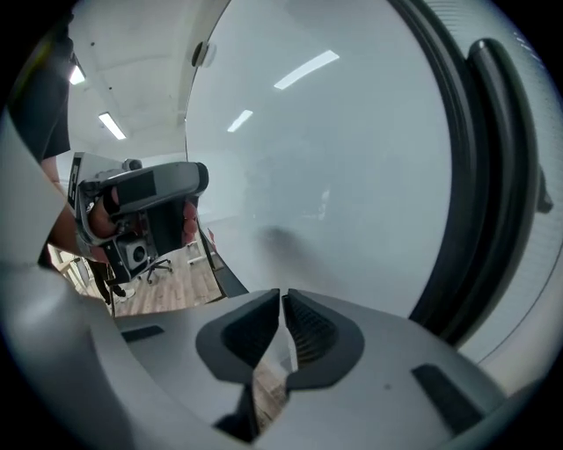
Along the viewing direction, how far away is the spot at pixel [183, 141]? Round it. 309 cm.
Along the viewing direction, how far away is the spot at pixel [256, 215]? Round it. 20 cm.
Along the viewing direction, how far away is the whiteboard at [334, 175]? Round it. 9 cm.
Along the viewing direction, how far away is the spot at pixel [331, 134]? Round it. 8 cm.
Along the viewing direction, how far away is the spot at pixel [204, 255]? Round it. 215 cm.
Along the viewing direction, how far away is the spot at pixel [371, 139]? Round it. 7 cm.
